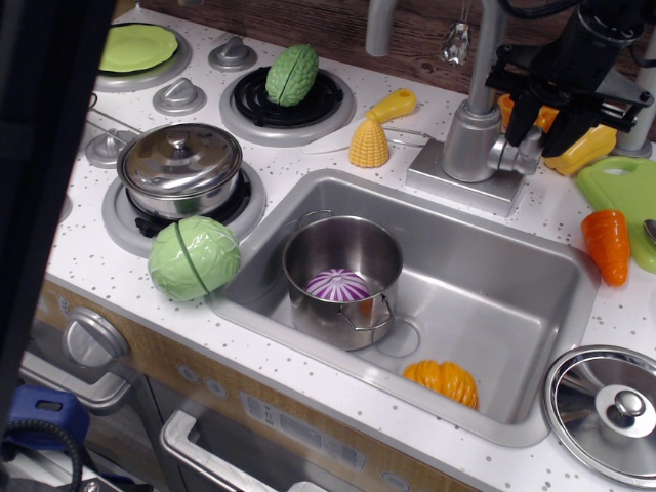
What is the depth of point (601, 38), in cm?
35.6
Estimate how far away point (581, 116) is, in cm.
41.1
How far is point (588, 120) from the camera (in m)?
0.412
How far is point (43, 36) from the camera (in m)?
0.130
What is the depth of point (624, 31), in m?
0.355
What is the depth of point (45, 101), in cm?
13.8
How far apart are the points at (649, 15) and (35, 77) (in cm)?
32.9
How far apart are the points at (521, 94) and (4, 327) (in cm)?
35.6
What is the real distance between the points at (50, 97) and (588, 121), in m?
0.364
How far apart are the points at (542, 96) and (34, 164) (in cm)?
35.4
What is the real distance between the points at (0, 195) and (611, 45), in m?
0.336
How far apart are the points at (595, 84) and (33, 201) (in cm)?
35.2
